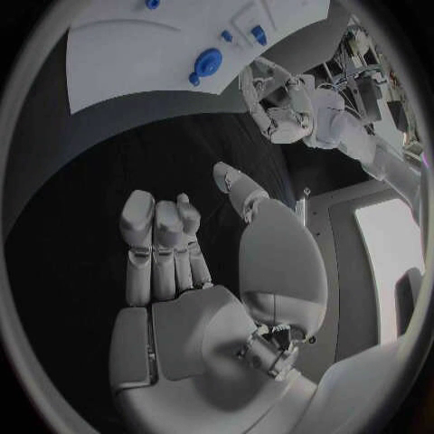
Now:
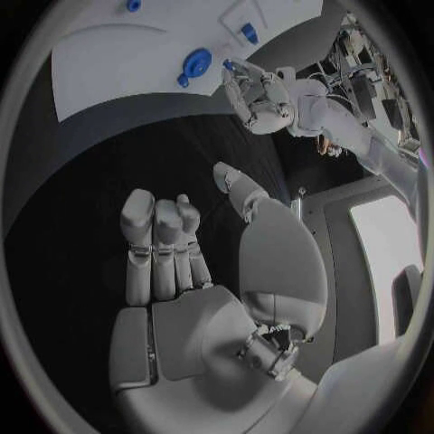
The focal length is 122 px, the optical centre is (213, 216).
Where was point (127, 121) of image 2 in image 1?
[137, 118]
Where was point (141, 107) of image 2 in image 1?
[151, 104]
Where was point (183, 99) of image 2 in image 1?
[192, 98]
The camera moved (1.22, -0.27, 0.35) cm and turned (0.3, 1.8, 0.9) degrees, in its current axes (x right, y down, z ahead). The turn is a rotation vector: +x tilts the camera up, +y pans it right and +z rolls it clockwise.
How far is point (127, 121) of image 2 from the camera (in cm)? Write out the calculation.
Same point in image 1: (137, 118)
Lens distortion: too large to triangulate
Estimated depth ~ 19.9 cm
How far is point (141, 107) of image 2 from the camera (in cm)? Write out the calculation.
Same point in image 1: (151, 104)
Lens distortion: too large to triangulate
Estimated depth ~ 19.5 cm
